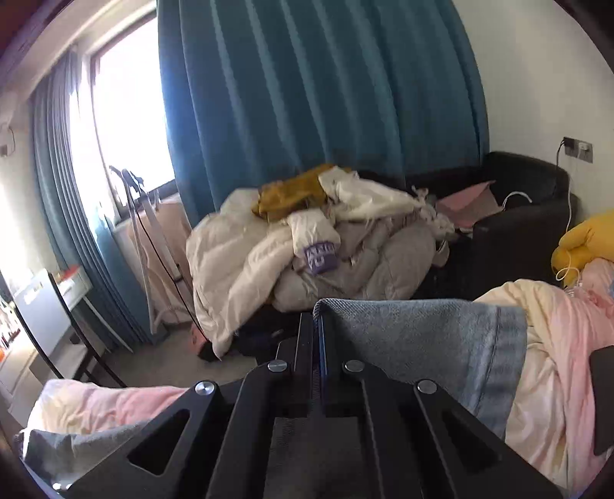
1. nearer the camera? pixel (375, 180) or pixel (118, 322)
Pixel (375, 180)
2. Locate a mustard garment with one point.
(291, 194)
3. In this photo, does pixel (414, 204) lie less than 37 centimeters from the point the shot was taken from? (Y/N)
N
